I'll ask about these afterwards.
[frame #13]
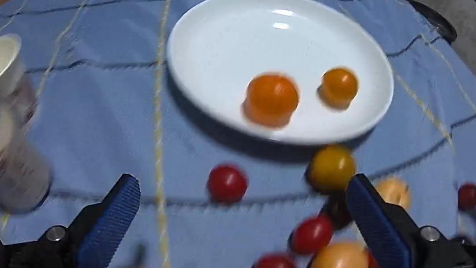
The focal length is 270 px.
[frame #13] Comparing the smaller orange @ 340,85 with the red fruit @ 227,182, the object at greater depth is the smaller orange.
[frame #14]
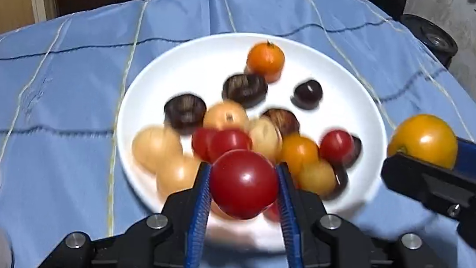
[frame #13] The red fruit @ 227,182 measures 0.03 m across.
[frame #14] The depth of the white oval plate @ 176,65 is 0.30 m.
